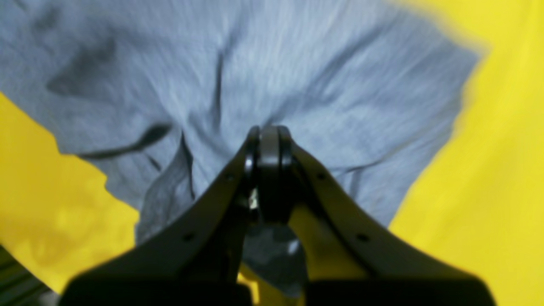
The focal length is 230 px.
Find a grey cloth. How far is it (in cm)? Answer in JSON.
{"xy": [306, 63], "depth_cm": 17.8}
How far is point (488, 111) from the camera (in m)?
0.183
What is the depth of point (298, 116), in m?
0.180
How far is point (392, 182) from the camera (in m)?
0.179
